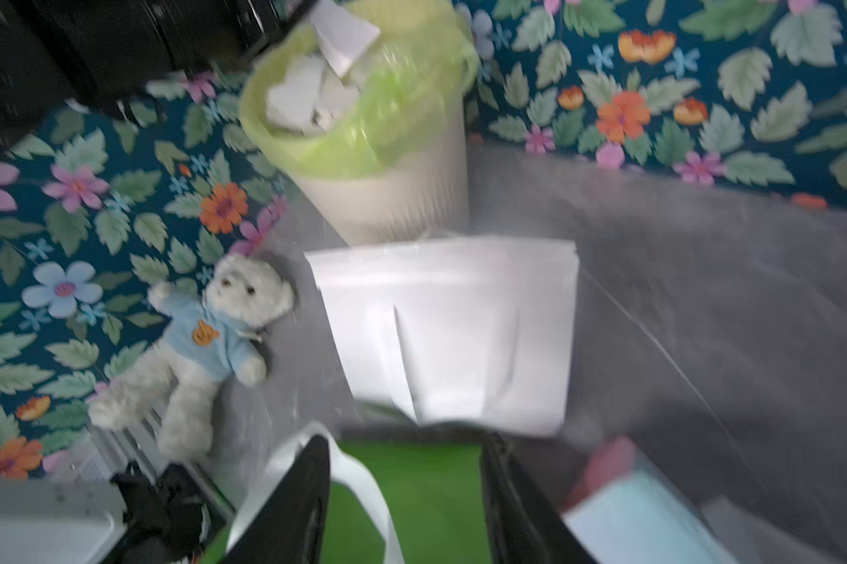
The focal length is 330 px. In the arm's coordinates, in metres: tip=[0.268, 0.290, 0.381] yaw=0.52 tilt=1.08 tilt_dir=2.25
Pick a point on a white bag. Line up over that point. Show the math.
White bag: pixel (453, 314)
Where the gripper would land: (487, 490)
Gap right in the image: about 0.003 m
Gap up in the image: about 0.116 m
Image right, in the arm's axes = (cos(yaw), sin(yaw)) = (cos(0.52), sin(0.52)) = (0.868, 0.497)
Image up, in the arm's axes = (-sin(yaw), cos(yaw)) = (-0.497, 0.868)
Move = gap right * image right + gap up * image up = 0.003 * (0.868, 0.497) + 0.116 * (-0.497, 0.868) = (-0.055, 0.102) m
New position = tip + move = (0.268, 0.290) + (-0.055, 0.102) = (0.213, 0.392) m
Distance to move = sqrt((-0.055)^2 + 0.102^2) = 0.116 m
Already lined up (within 0.02 m)? 0.116 >= 0.02, so no
